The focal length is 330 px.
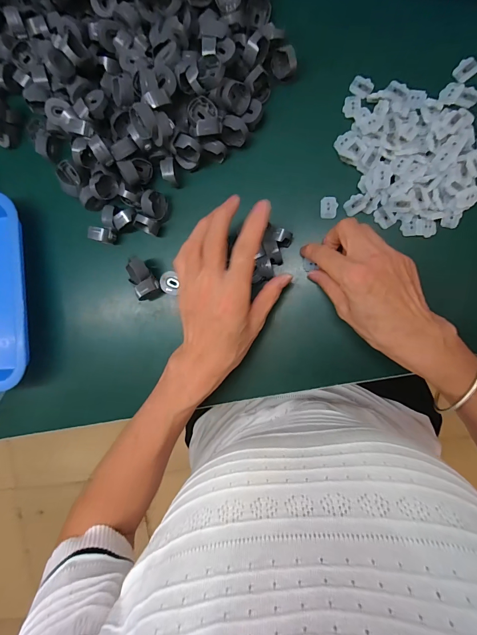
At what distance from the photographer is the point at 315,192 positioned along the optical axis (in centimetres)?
36.8

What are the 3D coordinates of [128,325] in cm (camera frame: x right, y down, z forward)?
(-12.9, 0.9, 38.6)

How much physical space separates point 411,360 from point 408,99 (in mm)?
258

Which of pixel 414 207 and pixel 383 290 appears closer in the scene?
pixel 383 290

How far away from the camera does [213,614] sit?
180mm

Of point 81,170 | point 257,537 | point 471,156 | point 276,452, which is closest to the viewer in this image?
point 257,537

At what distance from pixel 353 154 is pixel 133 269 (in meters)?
0.255

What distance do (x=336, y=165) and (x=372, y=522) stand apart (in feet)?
1.073

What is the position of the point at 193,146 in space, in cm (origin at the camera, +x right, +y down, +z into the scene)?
(-4.5, -17.1, 32.7)

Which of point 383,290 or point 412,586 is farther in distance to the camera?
point 383,290

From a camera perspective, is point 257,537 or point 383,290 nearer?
point 257,537

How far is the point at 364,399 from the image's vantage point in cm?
41.3

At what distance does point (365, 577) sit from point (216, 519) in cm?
9.6

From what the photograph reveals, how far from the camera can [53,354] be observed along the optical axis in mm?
394

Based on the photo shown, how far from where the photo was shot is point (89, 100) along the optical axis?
0.334 m

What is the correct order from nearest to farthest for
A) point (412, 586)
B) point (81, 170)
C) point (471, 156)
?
point (412, 586) < point (471, 156) < point (81, 170)

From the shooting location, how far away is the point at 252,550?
20.4cm

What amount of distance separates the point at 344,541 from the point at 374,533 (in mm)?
19

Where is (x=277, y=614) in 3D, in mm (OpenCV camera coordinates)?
(21, 157, 174)

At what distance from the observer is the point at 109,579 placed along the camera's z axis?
0.874 feet

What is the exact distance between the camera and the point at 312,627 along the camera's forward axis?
0.542ft

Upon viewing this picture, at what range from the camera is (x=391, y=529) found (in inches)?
7.81

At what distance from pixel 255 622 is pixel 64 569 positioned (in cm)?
18.4
